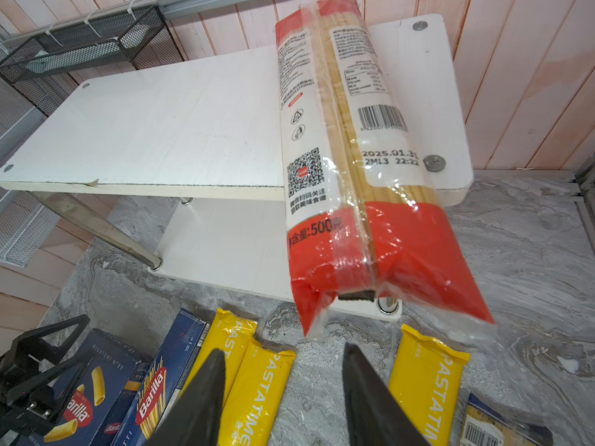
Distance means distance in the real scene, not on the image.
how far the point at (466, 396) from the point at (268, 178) Around 42.1 cm, point to point.
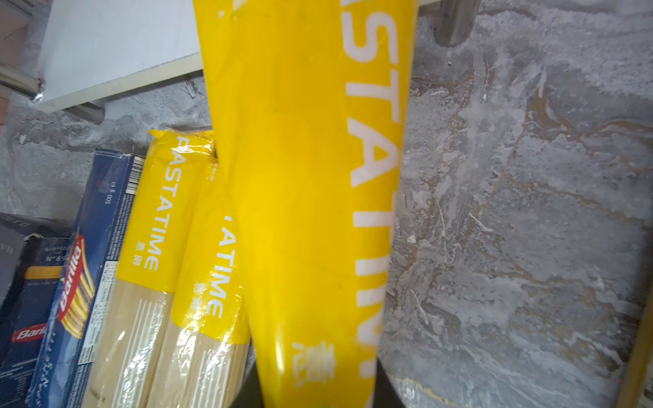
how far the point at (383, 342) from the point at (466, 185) Around 12.2 cm, point to point.
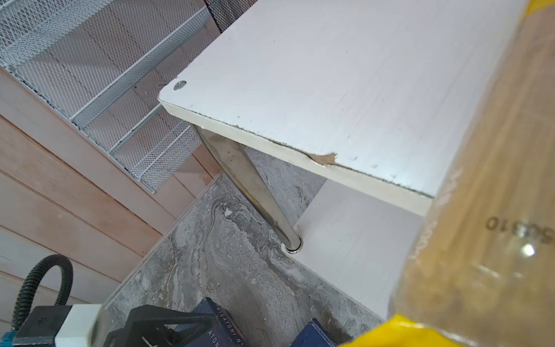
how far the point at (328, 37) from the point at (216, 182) Around 55.7 cm, point to point.
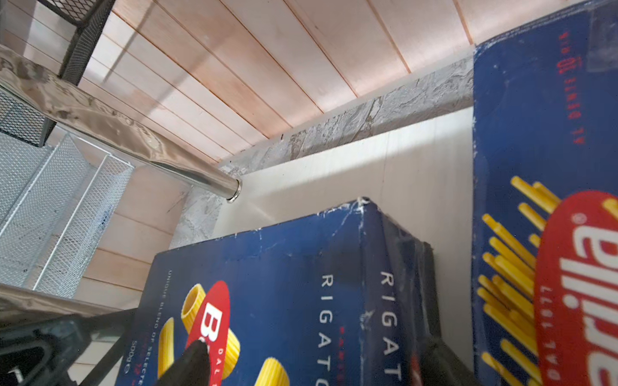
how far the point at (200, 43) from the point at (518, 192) Around 40.7 cm, point to point.
